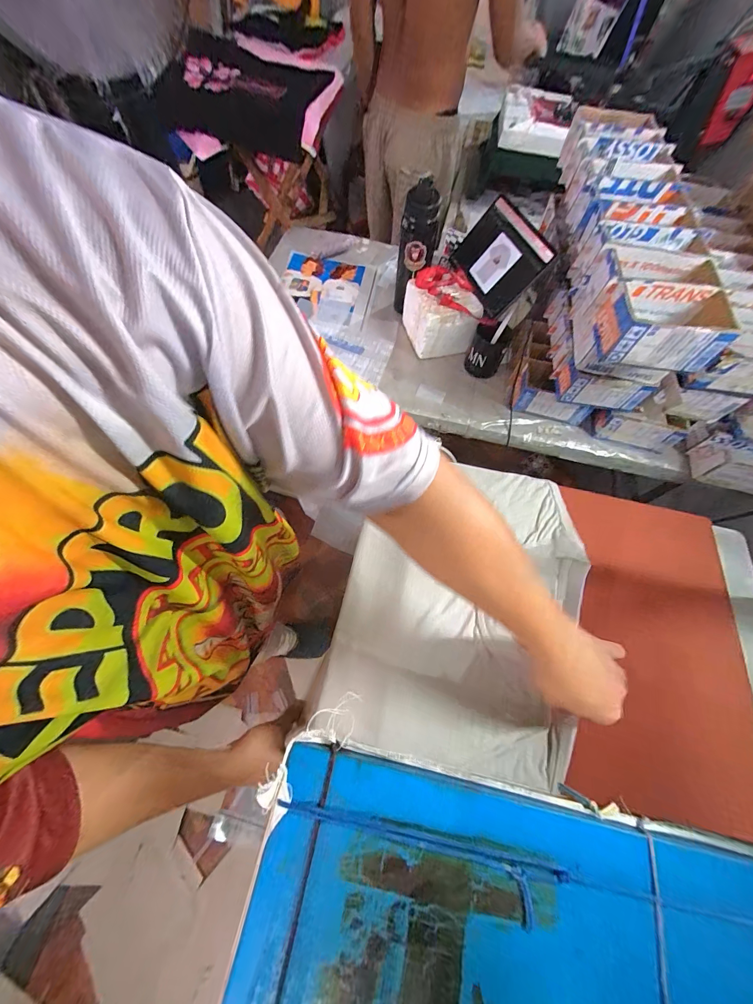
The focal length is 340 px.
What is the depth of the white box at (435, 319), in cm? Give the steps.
Endpoints: (415, 280), (415, 355)
Real size ≈ 17.5 cm
Size in the image = 355 - 280 = 75 px
Depth = focal length × real size / size in the image = 340 × 17.5 / 75 = 79.3 cm
